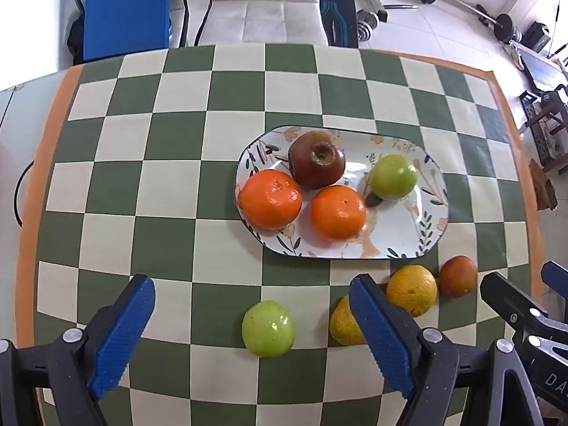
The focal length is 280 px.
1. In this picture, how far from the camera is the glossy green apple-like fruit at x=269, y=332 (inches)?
Along the camera's viewing axis, the glossy green apple-like fruit at x=269, y=332 is 9.7 inches out.
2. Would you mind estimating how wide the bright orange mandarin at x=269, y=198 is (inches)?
The real-world width of the bright orange mandarin at x=269, y=198 is close to 2.4 inches.
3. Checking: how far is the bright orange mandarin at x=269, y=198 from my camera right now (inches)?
From where the picture was taken, the bright orange mandarin at x=269, y=198 is about 10.8 inches away.
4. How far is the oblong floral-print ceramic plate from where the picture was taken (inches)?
The range from the camera to the oblong floral-print ceramic plate is 12.3 inches.
